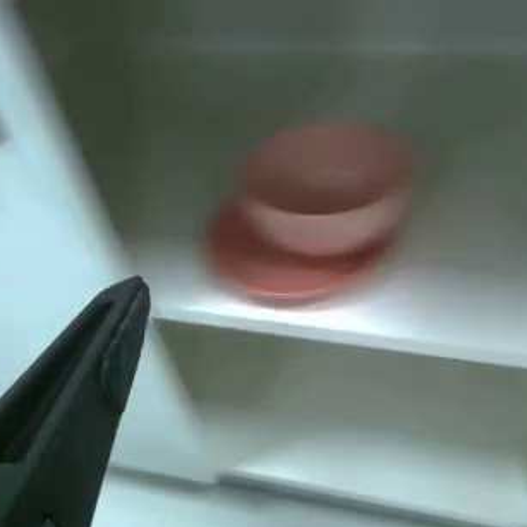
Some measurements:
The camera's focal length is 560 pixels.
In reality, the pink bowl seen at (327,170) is 12.8 centimeters wide.
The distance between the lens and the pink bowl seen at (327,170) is 48.6 centimeters.
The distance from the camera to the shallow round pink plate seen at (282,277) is 44.4 centimeters.
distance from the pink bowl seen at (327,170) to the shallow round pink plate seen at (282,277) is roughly 11.0 centimeters
